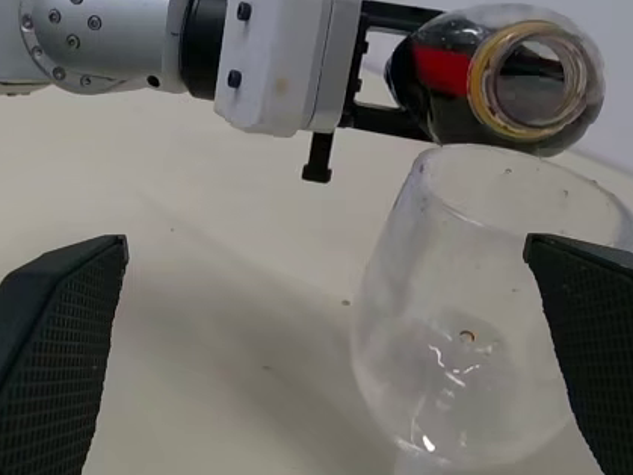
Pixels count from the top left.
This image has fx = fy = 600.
farther of pixel (564, 266) and pixel (280, 218): Pixel (280, 218)
pixel (104, 44) z distance from camera: 22.1 cm
range pixel (171, 375) to pixel (290, 363): 6.7 cm
lens-to-pixel (290, 363) distance: 34.2 cm
sensor-to-pixel (171, 375) distance: 31.7 cm
